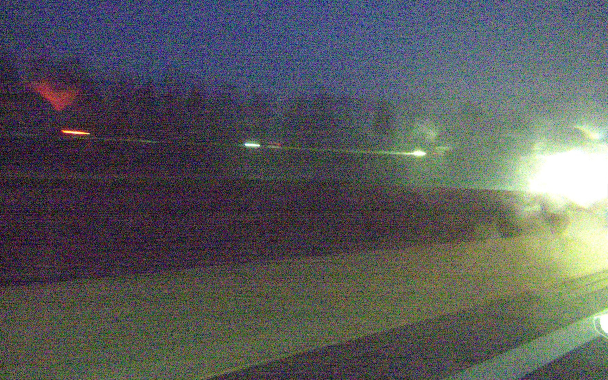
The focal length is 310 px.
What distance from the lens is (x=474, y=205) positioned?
6.35 metres

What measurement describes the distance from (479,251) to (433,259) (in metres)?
1.11

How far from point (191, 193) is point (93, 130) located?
36.9 meters

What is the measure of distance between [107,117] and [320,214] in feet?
122

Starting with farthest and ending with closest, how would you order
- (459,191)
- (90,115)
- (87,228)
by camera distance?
(90,115) > (459,191) > (87,228)

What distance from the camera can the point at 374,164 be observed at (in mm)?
51289

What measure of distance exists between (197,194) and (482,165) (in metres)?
61.7

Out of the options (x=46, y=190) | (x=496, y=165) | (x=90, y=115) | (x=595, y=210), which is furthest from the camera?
(x=496, y=165)

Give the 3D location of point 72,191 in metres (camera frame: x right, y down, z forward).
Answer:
(-2.51, -0.01, 3.35)

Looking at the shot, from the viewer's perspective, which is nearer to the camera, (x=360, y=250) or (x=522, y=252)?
(x=360, y=250)

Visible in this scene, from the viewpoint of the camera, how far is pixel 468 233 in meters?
4.95

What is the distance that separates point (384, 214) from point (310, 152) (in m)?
45.9

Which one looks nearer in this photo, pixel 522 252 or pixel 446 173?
pixel 522 252

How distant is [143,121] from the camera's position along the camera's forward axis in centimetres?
3508

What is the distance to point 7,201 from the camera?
115 inches

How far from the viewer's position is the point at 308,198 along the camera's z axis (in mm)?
4724

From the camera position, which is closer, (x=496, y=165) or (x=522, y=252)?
(x=522, y=252)

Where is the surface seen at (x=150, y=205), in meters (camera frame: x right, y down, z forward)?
(-1.72, 0.14, 3.45)

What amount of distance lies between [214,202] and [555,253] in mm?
6453

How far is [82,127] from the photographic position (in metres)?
33.8

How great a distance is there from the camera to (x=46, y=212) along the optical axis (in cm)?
295

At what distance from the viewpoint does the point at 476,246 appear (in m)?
4.72

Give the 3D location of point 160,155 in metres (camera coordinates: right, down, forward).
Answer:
(-16.98, -4.16, 36.23)
